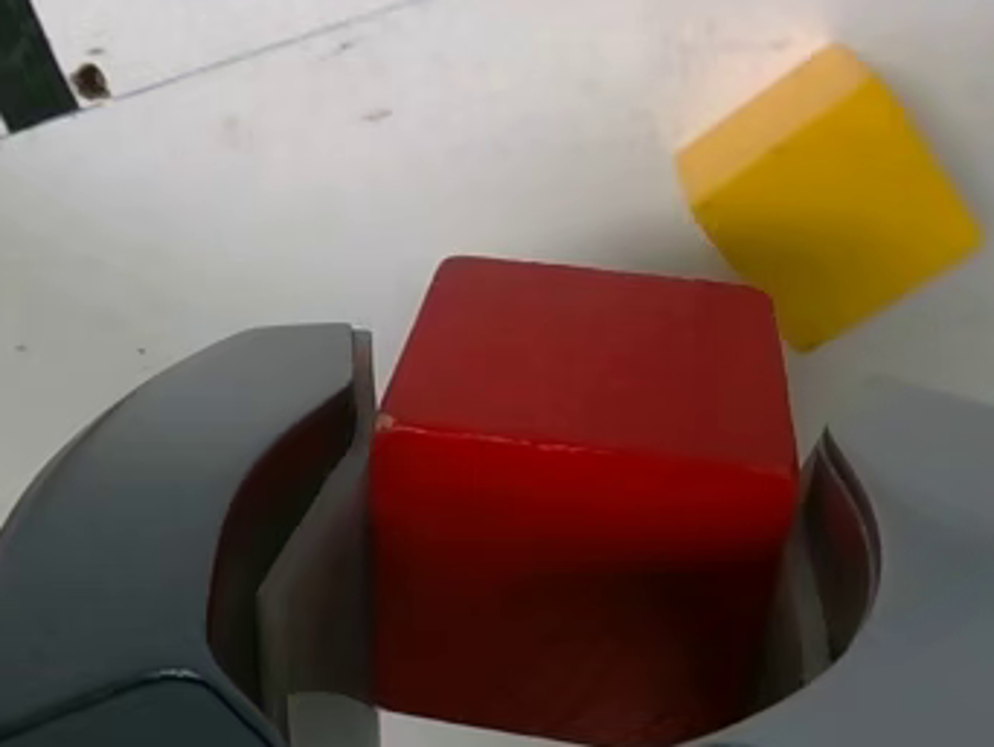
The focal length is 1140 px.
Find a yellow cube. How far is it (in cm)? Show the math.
Pixel: (821, 190)
Endpoints: (755, 100), (893, 298)
Size in the image = √((893 - 755)² + (298 - 100)²) = 241 px
Real size ≈ 4.9 cm
Distance = focal length × real size / size in the image = 1140 × 4.9 / 241 = 23.2 cm
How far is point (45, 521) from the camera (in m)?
0.092
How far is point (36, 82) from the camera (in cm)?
26.3
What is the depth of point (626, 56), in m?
0.238
